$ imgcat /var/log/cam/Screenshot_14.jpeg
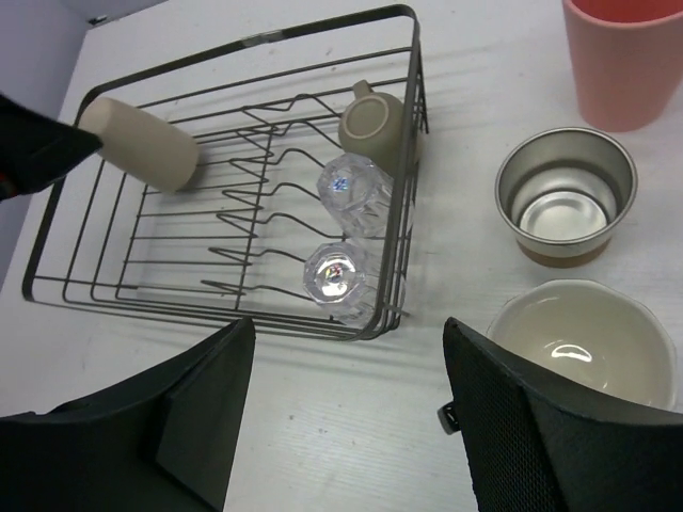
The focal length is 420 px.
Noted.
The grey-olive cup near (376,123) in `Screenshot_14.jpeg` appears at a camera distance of 12.6 inches.
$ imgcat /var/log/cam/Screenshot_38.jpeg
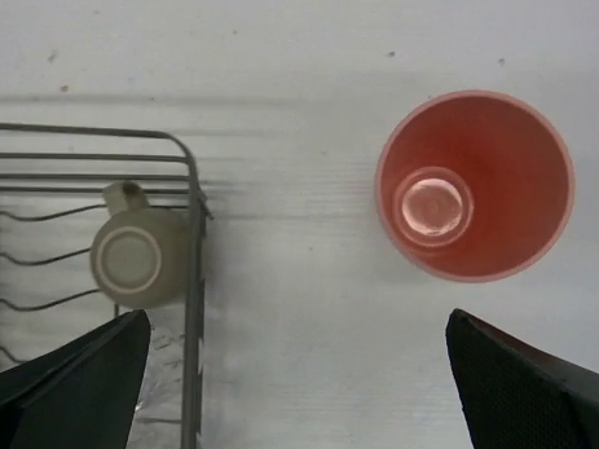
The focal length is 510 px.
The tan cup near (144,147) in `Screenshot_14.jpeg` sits 17.3 inches from the camera.
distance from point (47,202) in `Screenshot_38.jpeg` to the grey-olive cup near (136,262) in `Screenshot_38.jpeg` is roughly 5.3 inches
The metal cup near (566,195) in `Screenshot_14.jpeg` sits 12.6 inches from the camera.
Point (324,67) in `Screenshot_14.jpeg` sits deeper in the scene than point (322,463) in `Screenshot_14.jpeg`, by 4.2 inches.
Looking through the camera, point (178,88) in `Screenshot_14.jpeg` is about 22.7 inches away.
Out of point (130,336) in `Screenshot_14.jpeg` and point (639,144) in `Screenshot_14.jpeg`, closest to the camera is point (639,144) in `Screenshot_14.jpeg`.
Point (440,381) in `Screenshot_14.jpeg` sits 13.0 inches from the camera.
